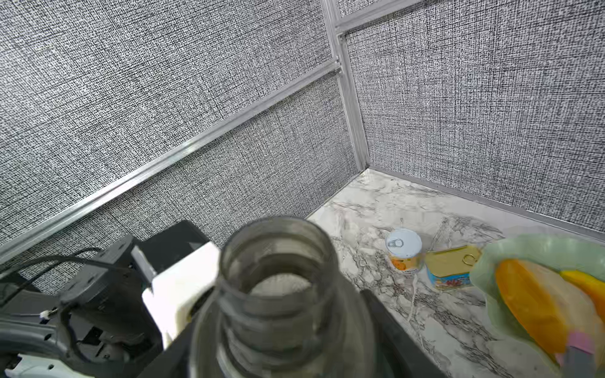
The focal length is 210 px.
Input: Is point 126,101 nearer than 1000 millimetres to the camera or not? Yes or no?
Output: Yes.
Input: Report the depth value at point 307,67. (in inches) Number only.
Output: 26.7
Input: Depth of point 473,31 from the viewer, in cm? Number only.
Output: 42.4
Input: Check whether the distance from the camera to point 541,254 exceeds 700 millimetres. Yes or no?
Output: No.
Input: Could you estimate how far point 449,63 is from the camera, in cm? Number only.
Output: 48.5
